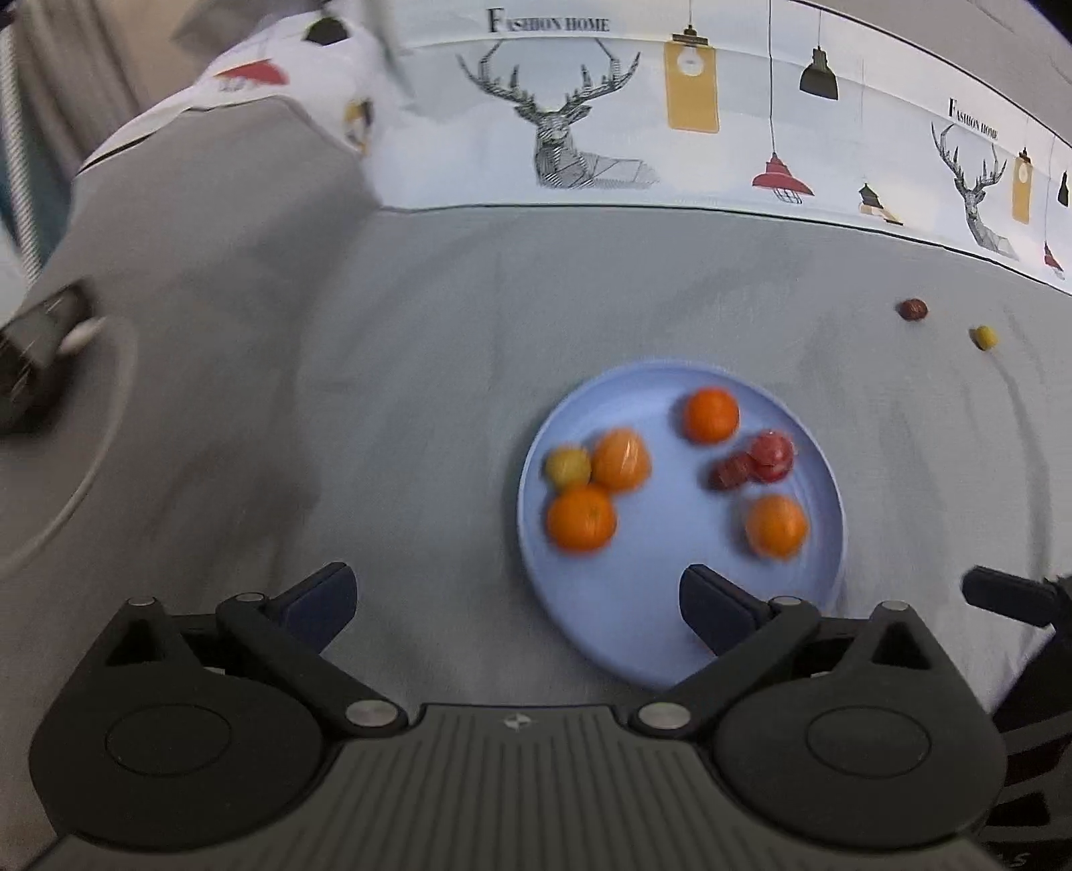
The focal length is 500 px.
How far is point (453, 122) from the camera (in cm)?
44.5
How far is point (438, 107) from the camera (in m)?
0.437
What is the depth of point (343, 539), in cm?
27.8
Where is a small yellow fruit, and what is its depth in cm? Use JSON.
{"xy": [567, 467], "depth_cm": 27.4}
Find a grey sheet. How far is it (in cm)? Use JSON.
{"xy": [348, 373], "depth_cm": 32.1}
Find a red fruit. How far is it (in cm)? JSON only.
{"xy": [731, 473], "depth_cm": 28.3}
